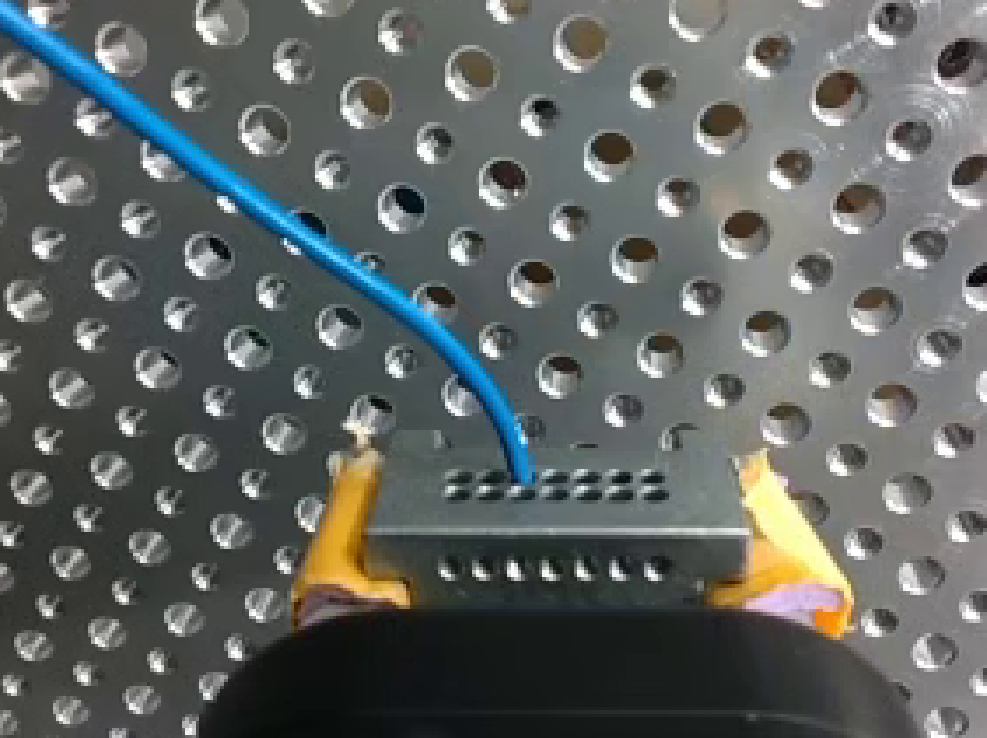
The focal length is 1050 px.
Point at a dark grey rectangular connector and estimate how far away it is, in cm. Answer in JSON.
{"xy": [624, 533], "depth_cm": 11.3}
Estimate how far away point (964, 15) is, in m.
0.173
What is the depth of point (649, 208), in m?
0.192
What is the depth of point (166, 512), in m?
0.231
